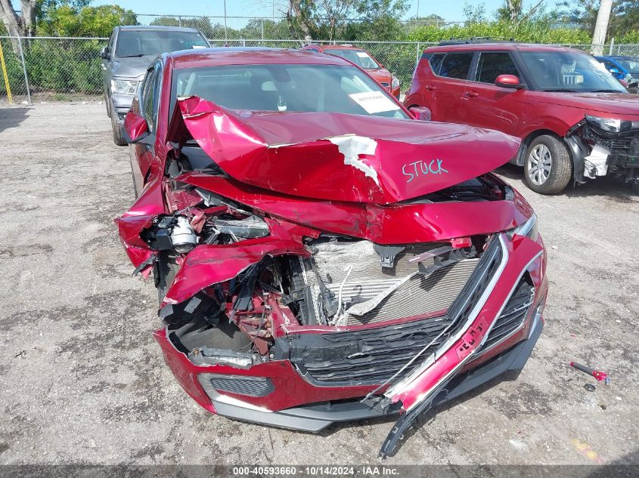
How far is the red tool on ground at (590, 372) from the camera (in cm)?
297.1
